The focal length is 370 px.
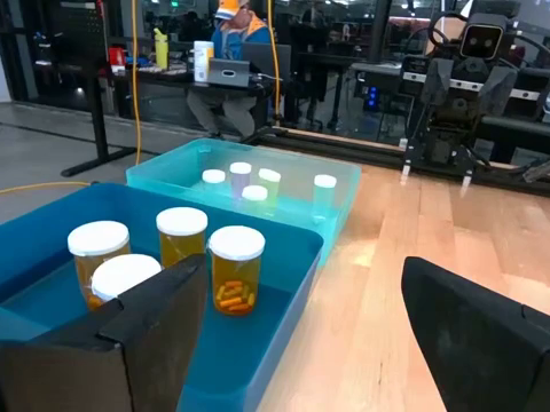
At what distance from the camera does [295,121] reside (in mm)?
3480

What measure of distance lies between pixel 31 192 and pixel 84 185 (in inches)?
12.53

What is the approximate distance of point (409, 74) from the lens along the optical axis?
54.0cm

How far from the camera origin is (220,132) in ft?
9.357

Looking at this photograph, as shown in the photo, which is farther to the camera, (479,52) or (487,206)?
(487,206)

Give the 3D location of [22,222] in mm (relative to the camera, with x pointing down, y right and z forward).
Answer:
(15, -227, 329)

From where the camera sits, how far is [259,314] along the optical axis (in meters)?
0.340

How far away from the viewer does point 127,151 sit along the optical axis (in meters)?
3.158

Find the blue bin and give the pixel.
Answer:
(282,299)

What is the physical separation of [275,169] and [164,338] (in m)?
0.489

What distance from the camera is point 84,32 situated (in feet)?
7.425

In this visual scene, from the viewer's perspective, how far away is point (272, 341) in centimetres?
22.3

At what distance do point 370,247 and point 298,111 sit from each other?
10.477 ft

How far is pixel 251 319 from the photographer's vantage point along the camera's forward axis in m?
0.333

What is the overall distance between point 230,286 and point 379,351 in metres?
0.138

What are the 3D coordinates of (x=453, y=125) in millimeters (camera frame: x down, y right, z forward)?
(-147, 324, 675)

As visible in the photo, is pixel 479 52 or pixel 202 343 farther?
pixel 479 52

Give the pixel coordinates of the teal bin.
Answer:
(345, 188)

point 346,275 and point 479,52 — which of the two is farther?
point 479,52
